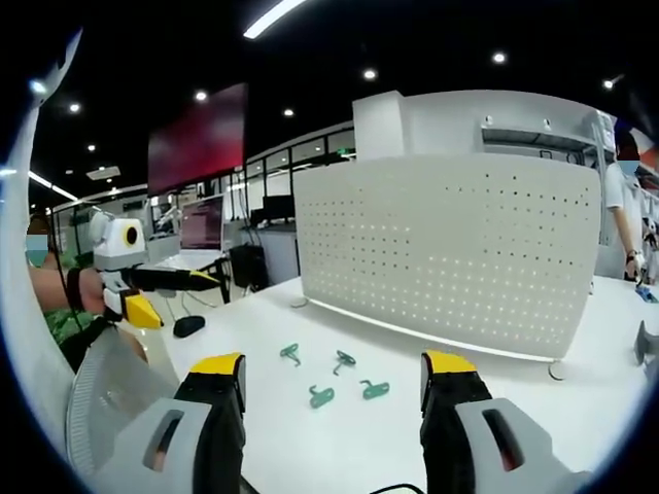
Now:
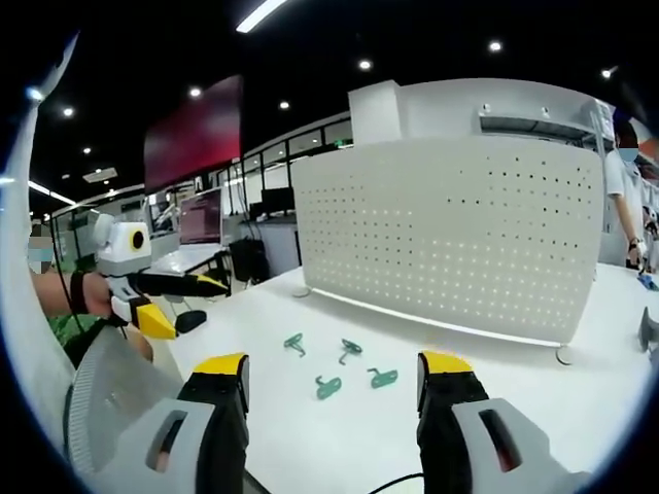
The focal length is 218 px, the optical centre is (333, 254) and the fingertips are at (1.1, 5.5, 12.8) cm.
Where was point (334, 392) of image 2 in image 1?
[327, 402]
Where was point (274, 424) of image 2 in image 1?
[272, 433]
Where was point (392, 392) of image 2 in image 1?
[384, 404]
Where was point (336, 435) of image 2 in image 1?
[328, 444]
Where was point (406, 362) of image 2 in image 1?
[397, 375]
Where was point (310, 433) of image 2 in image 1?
[303, 441]
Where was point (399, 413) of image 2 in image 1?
[390, 425]
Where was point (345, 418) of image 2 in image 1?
[337, 427]
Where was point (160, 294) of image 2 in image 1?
[153, 290]
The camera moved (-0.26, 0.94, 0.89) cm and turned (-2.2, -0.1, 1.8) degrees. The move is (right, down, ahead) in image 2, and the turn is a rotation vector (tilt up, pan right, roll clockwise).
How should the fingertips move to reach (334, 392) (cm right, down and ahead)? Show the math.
In image 1: (327, 402)
Lens distortion: too large to triangulate
Estimated depth: about 27.8 cm
Right of the camera: about 0.2 cm
Down from the camera: about 20.6 cm
Offset = (right, down, depth) - fingertips = (0.2, 20.6, 27.8) - (1.1, 5.5, 12.8) = (-0.9, 15.1, 15.0) cm
Between the fingers? no
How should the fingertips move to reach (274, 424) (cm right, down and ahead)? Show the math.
In image 1: (272, 433)
Lens distortion: too large to triangulate
Estimated depth: about 22.0 cm
Right of the camera: about -7.9 cm
Down from the camera: about 23.0 cm
Offset = (right, down, depth) - fingertips = (-7.9, 23.0, 22.0) - (1.1, 5.5, 12.8) = (-9.0, 17.5, 9.2) cm
Between the fingers? no
